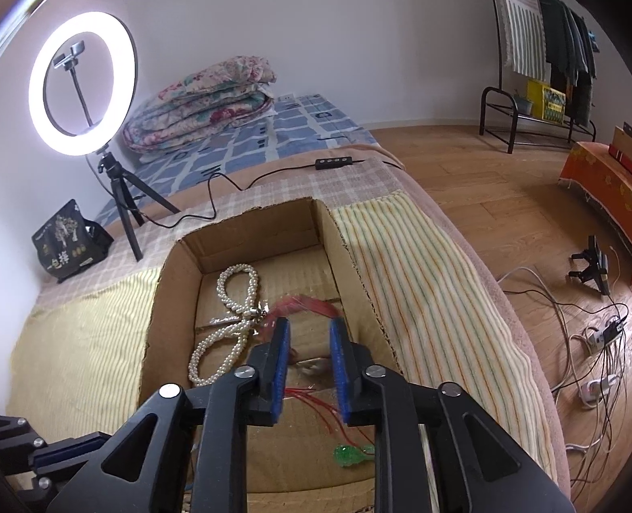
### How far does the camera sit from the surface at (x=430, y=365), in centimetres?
I'd estimate 17.1 centimetres.

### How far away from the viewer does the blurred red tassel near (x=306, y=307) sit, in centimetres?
The depth is 22.0 centimetres.

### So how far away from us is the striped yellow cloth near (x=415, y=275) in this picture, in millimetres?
The camera is 232 millimetres from the striped yellow cloth near (x=415, y=275).

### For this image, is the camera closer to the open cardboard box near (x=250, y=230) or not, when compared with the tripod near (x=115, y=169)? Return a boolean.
true

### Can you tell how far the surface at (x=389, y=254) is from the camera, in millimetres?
It's roughly 257 millimetres from the lens.

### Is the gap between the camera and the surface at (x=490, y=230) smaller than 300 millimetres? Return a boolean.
false

